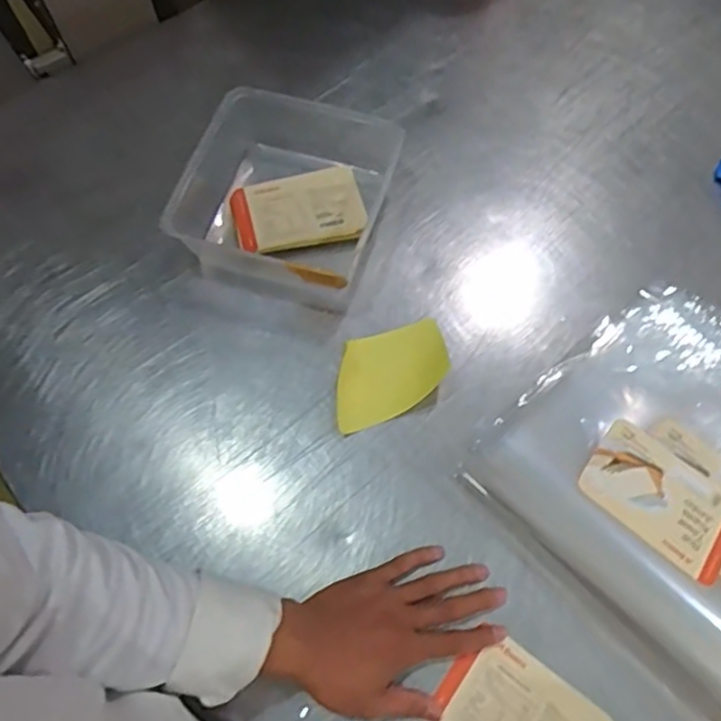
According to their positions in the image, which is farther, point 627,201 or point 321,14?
point 321,14

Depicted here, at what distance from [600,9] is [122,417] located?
74.4 cm

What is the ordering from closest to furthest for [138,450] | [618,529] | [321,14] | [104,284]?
[618,529], [138,450], [104,284], [321,14]

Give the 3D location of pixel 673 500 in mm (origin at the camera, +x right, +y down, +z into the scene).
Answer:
(263, 117, 532)

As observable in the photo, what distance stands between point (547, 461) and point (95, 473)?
1.296 feet

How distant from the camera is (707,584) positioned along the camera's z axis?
0.504 m

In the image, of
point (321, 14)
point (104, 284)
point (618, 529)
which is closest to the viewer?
point (618, 529)

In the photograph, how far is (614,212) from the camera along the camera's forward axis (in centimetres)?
68.6

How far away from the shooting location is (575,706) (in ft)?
1.693

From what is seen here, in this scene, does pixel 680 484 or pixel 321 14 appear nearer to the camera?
pixel 680 484

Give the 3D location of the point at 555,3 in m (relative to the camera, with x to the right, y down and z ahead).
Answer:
(0.250, -0.459, 0.798)

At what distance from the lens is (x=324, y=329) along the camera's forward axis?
641 mm

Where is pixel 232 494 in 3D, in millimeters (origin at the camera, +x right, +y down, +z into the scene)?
(-111, 118, 587)

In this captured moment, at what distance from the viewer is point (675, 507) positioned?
0.530 m

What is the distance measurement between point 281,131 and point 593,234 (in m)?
0.356

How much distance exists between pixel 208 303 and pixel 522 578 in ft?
1.276

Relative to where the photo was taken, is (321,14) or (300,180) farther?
(321,14)

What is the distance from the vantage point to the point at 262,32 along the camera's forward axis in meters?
0.850

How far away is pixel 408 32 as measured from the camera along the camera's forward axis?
76.9 cm

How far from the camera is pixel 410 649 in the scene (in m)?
0.512

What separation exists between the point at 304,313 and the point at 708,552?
414 mm

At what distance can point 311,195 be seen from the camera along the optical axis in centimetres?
69.0

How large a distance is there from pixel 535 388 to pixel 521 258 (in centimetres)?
14.4
